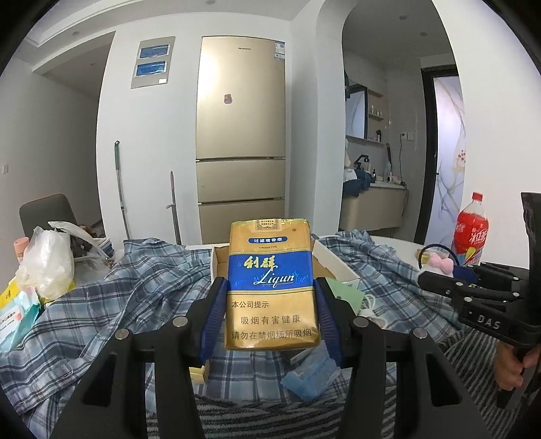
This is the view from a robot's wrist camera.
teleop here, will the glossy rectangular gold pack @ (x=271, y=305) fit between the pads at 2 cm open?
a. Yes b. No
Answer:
b
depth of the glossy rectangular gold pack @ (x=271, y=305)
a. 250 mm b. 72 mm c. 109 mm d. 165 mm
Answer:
c
